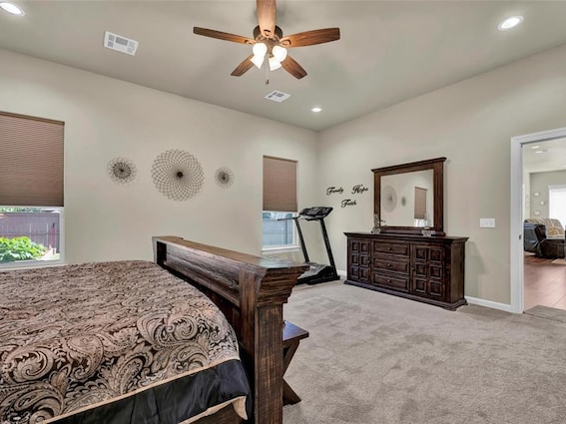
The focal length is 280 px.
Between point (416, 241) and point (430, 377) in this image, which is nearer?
point (430, 377)

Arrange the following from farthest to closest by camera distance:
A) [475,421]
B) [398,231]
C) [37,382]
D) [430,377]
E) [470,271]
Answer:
[398,231], [470,271], [430,377], [475,421], [37,382]

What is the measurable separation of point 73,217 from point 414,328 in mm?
4238

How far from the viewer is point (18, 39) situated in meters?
3.00

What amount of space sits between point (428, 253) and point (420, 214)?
79 centimetres

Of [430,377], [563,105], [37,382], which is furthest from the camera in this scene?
[563,105]

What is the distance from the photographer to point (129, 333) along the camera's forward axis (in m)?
1.00

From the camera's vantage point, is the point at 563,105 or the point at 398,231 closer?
the point at 563,105

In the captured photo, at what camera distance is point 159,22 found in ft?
9.02

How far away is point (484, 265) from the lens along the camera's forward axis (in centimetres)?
375

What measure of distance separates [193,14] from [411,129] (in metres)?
3.54

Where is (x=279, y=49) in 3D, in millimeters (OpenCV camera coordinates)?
(-36, -1453, 2498)

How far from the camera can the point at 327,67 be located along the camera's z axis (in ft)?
11.6

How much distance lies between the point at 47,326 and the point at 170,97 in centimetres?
400

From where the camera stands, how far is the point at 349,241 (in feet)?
16.5

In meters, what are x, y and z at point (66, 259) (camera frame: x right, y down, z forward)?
(-2.70, 0.60, 3.50)

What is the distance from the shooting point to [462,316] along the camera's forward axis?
3.34 meters

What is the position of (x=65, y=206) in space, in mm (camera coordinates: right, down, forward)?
(-2701, -75, 3485)

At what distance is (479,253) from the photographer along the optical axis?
3.80 m

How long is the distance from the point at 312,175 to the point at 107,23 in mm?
4250

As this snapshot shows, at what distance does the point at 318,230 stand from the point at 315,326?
127 inches

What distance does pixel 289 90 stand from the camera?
4183 millimetres

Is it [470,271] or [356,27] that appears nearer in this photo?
[356,27]
